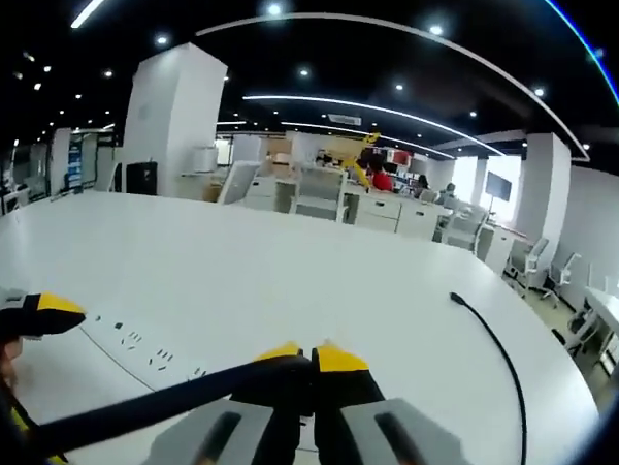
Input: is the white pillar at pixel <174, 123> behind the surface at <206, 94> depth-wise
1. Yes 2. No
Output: 2
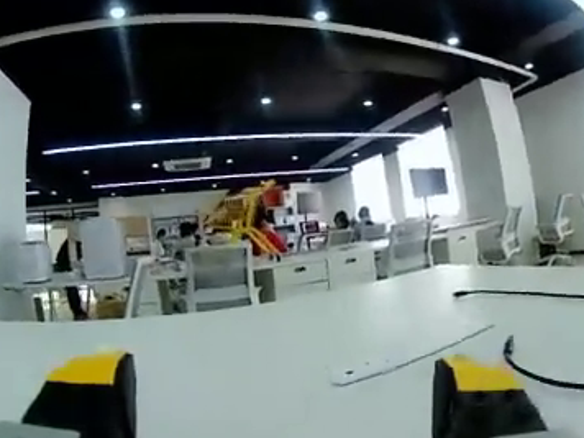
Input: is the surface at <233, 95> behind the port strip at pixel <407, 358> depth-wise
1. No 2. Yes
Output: 2
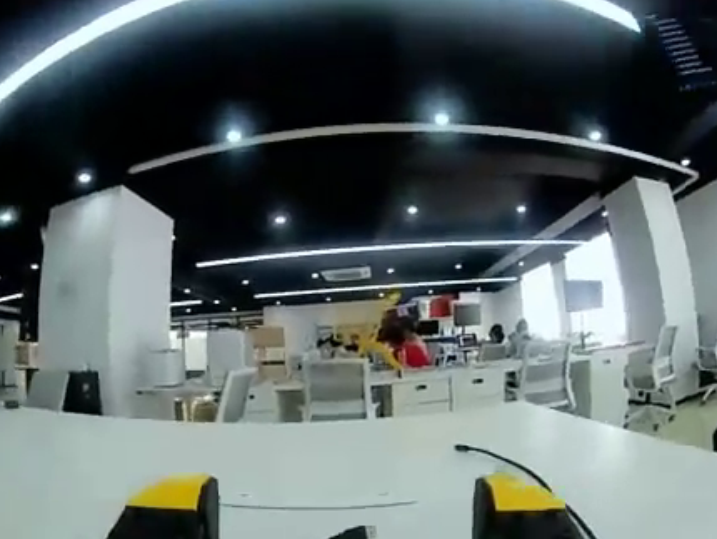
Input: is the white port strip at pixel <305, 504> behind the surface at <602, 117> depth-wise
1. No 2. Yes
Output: 1
